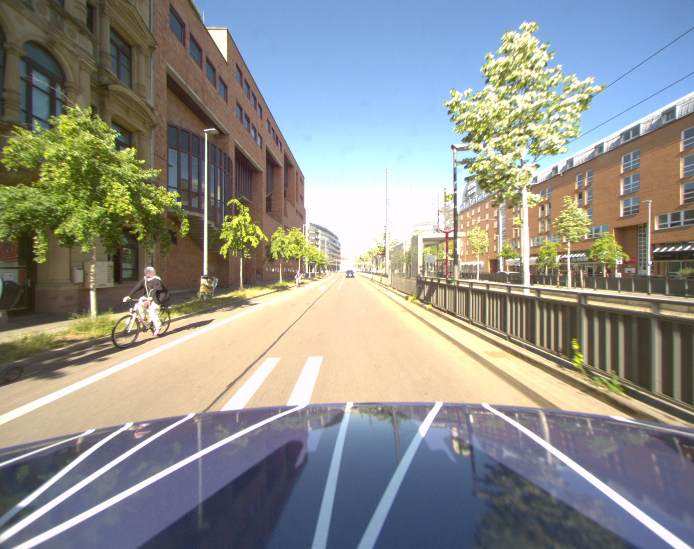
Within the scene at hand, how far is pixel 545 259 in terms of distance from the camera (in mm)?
38434

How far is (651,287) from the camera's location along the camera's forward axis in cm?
1231

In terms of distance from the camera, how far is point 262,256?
30.4m

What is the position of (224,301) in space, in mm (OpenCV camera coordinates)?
(-6419, 1433, 13931)

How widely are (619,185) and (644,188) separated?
3212 mm

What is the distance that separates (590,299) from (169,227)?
59.3 ft

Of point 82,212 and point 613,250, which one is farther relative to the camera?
point 613,250

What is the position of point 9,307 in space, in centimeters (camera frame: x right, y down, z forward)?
(-495, 48, 395)

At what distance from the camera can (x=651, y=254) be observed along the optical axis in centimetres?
2978

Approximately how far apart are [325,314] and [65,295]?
29.0ft

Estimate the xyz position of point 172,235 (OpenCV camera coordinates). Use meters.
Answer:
(-5.72, -1.27, 8.72)

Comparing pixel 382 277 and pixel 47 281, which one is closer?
pixel 47 281

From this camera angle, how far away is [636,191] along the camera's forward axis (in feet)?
102

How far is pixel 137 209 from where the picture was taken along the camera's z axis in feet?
22.7

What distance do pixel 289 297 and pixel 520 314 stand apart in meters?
14.4

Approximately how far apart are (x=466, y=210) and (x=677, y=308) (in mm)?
75898

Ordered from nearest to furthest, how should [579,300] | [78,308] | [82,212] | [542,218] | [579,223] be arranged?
[82,212]
[78,308]
[579,300]
[579,223]
[542,218]

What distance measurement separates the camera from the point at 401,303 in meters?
11.5

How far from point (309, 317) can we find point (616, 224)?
145ft

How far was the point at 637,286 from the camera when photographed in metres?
13.0

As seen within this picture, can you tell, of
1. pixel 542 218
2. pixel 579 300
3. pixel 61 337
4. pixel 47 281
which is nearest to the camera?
pixel 61 337

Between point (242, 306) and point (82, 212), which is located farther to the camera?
point (242, 306)

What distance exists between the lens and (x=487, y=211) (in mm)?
65921
